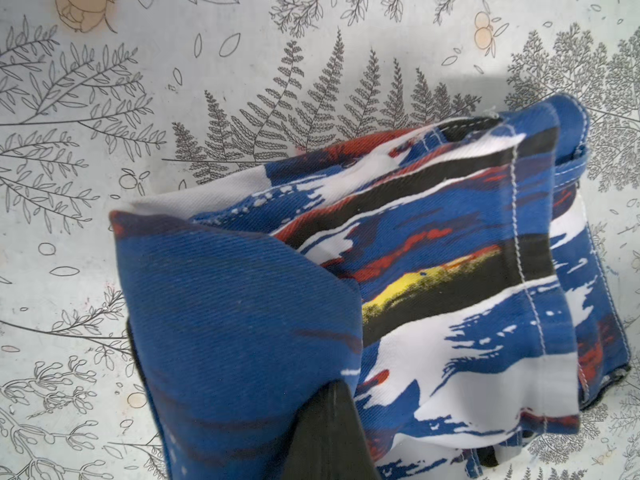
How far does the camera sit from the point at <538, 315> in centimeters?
About 13.2 centimetres
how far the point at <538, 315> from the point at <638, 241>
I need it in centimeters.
About 13.2 centimetres
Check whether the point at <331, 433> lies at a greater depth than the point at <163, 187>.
No
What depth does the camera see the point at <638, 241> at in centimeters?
About 18.6 centimetres
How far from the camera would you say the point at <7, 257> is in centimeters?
About 11.8 centimetres
